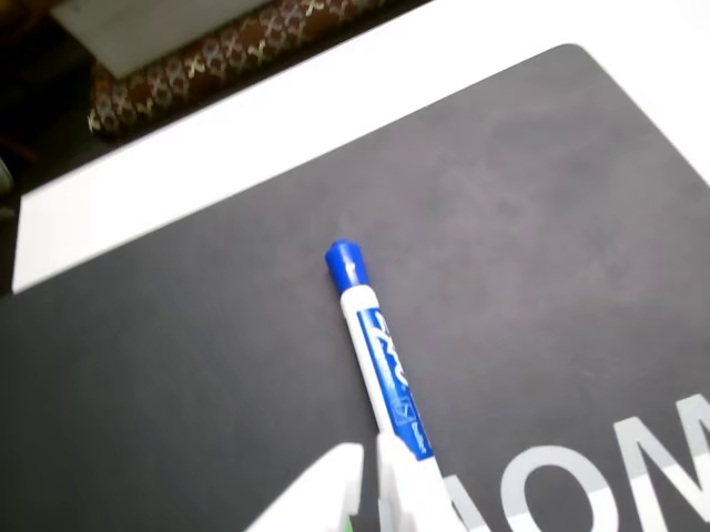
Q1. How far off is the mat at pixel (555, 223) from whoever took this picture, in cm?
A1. roughly 17.6 cm

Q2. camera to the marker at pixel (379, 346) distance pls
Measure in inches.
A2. roughly 6.3 in

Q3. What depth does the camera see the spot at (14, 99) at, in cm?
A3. roughly 164.2 cm

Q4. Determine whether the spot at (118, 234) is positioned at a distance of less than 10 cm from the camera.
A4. no

